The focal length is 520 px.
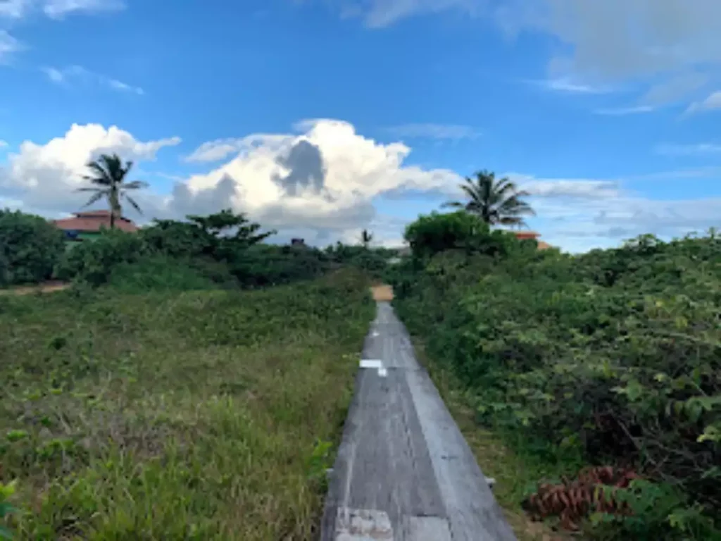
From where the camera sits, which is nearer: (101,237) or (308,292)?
(308,292)

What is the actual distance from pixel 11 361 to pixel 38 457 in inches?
179

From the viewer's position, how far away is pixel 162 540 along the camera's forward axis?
217cm

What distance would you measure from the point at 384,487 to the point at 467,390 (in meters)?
3.32

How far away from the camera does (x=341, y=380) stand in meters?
5.59

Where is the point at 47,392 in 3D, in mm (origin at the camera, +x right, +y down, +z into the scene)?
(-2932, 1144, 4910)

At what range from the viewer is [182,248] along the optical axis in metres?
25.8

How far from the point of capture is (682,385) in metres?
2.46

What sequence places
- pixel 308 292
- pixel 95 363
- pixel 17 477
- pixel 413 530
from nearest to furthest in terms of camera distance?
pixel 413 530 → pixel 17 477 → pixel 95 363 → pixel 308 292

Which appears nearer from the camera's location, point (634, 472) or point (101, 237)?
point (634, 472)

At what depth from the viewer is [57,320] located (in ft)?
34.9

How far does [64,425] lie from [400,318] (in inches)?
473

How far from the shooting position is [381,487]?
2789 millimetres

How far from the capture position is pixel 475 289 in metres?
8.82

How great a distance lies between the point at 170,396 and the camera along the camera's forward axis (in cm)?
466

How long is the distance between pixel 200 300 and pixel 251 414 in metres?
11.3

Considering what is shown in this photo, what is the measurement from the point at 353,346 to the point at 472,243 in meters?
6.73

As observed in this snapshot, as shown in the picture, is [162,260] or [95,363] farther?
[162,260]

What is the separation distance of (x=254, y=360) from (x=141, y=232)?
20.7m

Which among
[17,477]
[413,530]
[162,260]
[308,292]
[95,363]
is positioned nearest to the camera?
[413,530]

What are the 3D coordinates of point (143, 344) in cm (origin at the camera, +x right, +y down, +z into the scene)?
(-352, 119, 849)

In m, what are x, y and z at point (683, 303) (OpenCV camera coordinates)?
(2.08, 0.22, 3.38)

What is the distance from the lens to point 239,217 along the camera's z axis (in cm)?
2850
